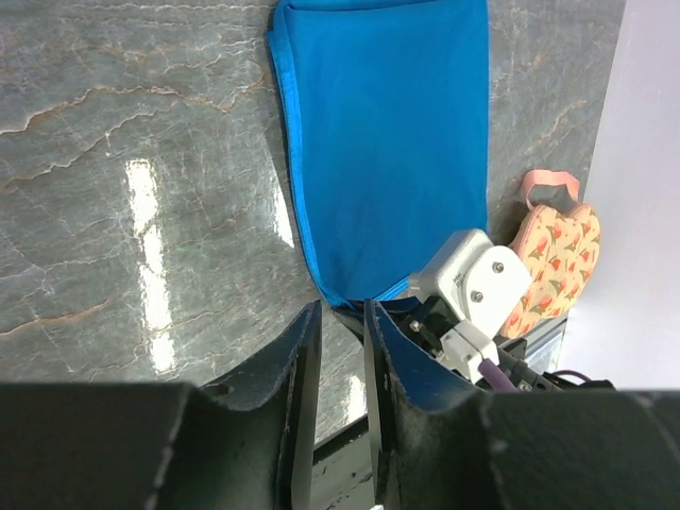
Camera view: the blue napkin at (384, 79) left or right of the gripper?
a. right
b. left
a
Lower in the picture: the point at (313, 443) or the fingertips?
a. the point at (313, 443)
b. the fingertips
a
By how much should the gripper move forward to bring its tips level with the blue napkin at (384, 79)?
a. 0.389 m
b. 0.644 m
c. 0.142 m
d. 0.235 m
d
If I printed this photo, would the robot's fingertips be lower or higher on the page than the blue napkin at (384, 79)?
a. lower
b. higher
a
